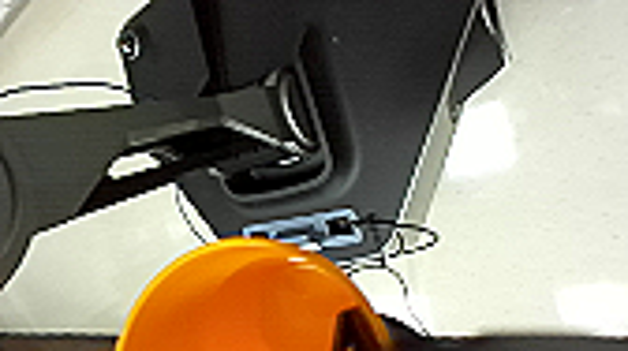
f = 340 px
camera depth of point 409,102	423 mm
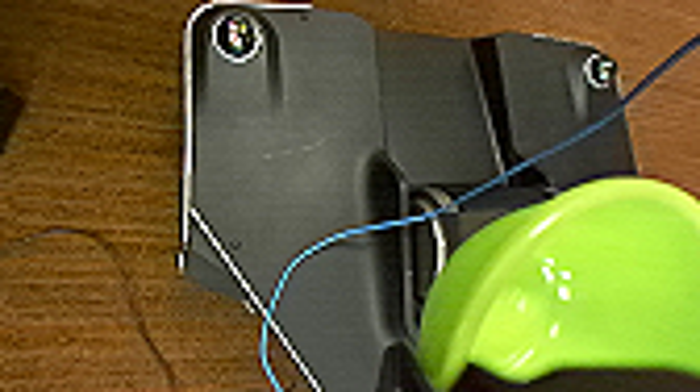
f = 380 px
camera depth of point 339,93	457 mm
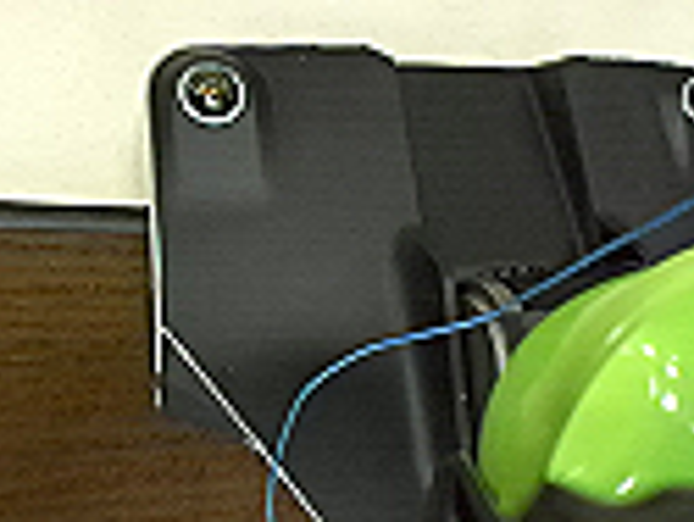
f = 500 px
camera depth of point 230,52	453 mm
